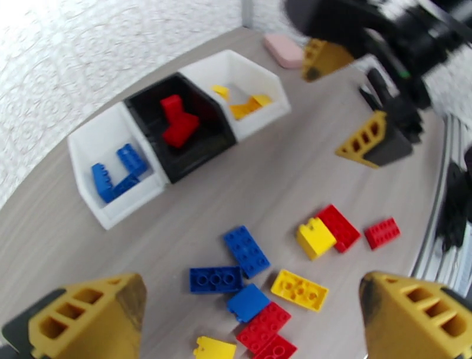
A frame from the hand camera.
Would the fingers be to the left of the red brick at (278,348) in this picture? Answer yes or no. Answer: Yes
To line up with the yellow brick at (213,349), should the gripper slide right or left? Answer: Left
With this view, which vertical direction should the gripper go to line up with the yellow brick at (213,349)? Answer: Down
